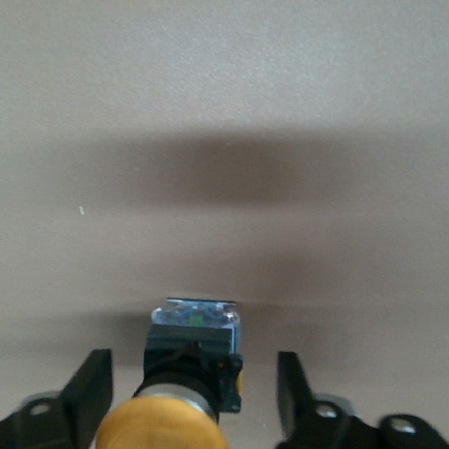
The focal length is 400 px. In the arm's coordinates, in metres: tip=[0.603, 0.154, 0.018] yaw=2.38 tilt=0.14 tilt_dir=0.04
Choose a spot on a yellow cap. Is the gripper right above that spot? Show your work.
Yellow cap: pixel (155, 435)
Spot straight below the gripper: (204, 343)
Offset right in the picture ≈ -0.002 m
Offset up in the picture ≈ 0.016 m (as if seen from straight overhead; perspective puts the point's pixel below the landing spot)
Picture right, in the arm's axes = (cos(yaw), sin(yaw)) = (cos(2.38), sin(2.38)) = (-0.724, 0.690)
Picture up, in the arm's axes = (-sin(yaw), cos(yaw)) = (-0.690, -0.724)
Move = offset right × picture right + offset up × picture up = -0.002 × (-0.724, 0.690) + 0.016 × (-0.690, -0.724) = (-0.010, -0.013) m
Goal = tip + move = (0.603, 0.154) + (-0.010, -0.013) = (0.593, 0.141) m
Distance to move = √((-0.010)² + (-0.013)²) = 0.016 m
Lined up (within 0.02 m)? 0.016 < 0.02, so yes
